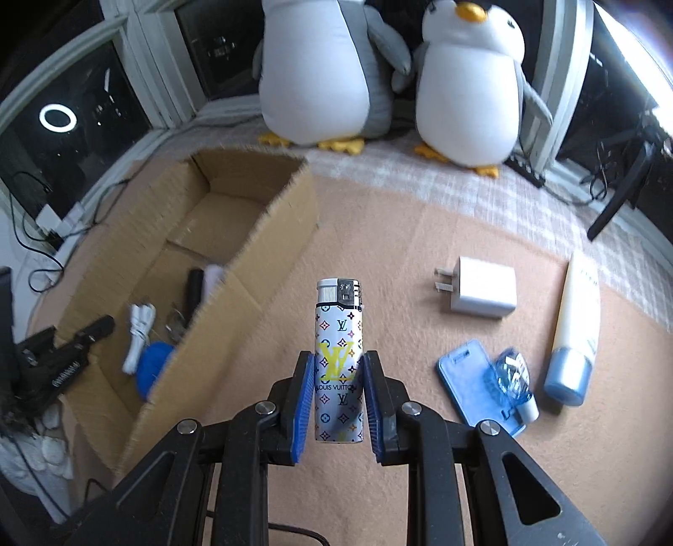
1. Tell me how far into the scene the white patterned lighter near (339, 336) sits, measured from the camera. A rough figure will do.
Around 113 mm.
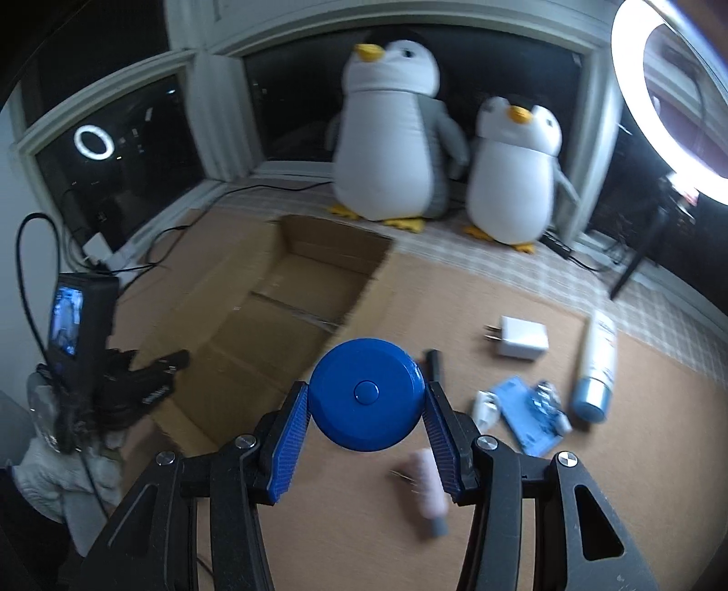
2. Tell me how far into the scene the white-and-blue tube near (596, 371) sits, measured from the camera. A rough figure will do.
Around 200 mm.
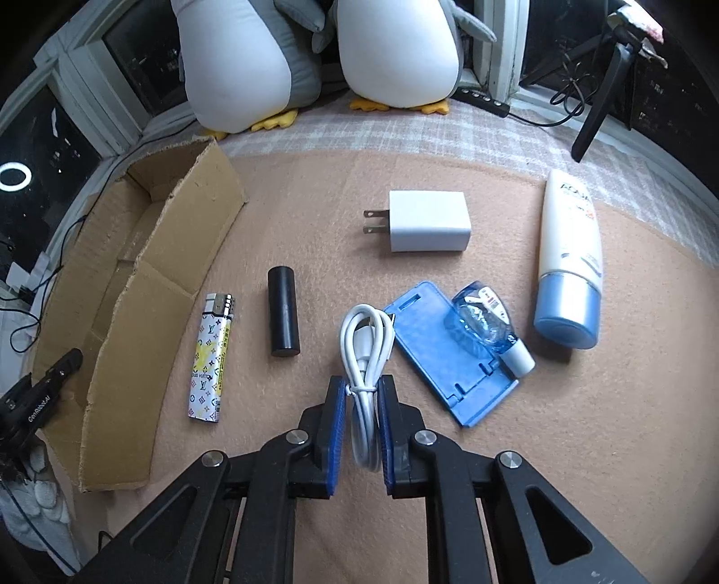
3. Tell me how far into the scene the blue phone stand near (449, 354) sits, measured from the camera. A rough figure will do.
Around 136 mm.
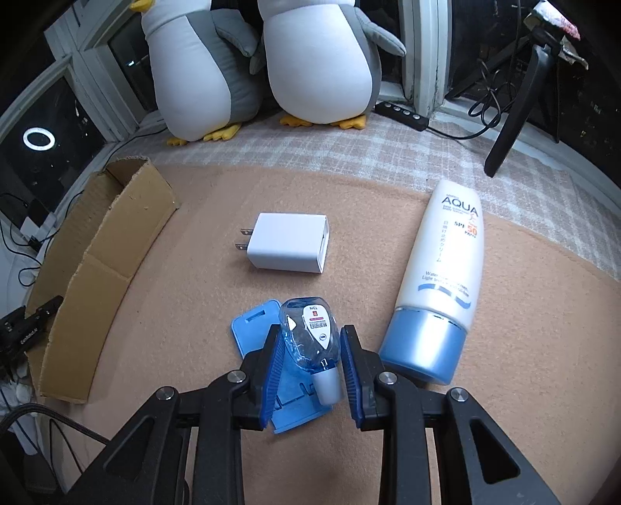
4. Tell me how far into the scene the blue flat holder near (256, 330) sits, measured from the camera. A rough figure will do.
Around 142 mm.
